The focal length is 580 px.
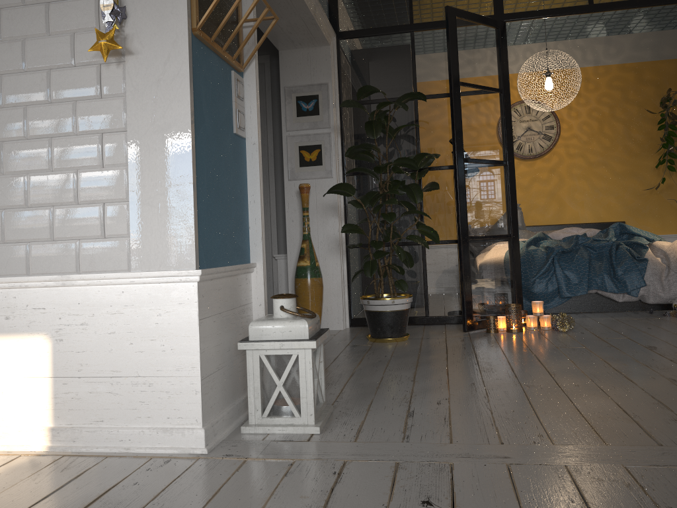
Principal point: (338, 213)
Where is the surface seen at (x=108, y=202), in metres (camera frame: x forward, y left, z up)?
(2.00, 0.79, 0.04)

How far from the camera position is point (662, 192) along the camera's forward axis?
676 centimetres

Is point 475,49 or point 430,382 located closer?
point 430,382

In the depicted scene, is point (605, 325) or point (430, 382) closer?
point (430, 382)

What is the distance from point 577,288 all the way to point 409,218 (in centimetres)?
147

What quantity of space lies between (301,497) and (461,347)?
2.19 m

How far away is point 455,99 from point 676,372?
223cm

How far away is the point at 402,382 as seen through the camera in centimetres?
273

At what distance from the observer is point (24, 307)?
6.73 ft

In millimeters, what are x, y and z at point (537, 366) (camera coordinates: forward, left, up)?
(2943, -1000, -765)

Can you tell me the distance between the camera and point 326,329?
2.31 metres

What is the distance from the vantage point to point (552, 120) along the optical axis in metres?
6.96

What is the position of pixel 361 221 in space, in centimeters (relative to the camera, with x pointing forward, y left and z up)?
(407, -16, -5)

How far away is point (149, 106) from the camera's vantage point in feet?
6.47

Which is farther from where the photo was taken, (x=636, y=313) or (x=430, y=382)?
(x=636, y=313)

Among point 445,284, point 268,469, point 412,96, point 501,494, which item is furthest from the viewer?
point 445,284

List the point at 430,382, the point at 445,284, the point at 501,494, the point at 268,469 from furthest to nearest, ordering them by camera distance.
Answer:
1. the point at 445,284
2. the point at 430,382
3. the point at 268,469
4. the point at 501,494

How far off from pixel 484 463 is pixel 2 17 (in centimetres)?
219

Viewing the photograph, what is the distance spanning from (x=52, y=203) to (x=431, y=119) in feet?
10.5

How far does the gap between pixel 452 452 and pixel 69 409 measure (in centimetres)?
129

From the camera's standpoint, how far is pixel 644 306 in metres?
4.74

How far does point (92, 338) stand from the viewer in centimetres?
200

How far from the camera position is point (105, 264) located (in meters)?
1.98
